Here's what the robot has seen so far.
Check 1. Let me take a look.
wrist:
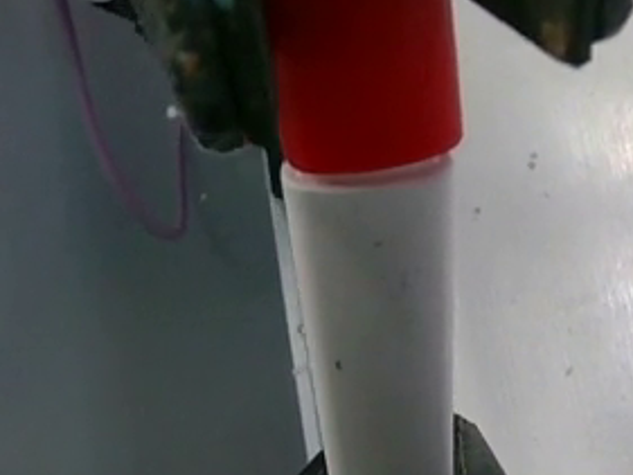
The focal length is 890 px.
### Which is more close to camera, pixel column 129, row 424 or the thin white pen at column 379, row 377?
thin white pen at column 379, row 377

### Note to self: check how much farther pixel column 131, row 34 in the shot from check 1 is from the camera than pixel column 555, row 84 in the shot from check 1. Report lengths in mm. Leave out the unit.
249

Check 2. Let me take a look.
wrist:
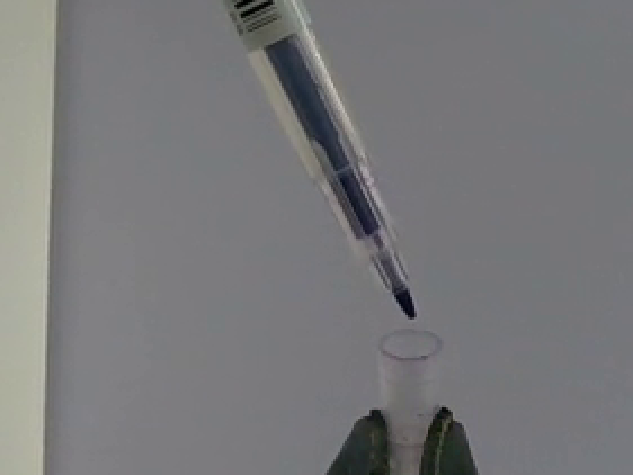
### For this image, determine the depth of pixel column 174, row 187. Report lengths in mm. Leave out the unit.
708

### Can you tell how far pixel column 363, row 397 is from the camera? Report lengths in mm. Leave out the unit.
641

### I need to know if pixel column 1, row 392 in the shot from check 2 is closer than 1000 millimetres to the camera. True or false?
true

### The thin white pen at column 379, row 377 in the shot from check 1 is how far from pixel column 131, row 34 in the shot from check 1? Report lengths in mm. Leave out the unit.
674

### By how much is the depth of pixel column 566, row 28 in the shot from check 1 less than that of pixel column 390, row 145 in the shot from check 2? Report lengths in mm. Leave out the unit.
621

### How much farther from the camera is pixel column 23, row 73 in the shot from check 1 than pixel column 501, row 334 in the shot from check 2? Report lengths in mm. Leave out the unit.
180

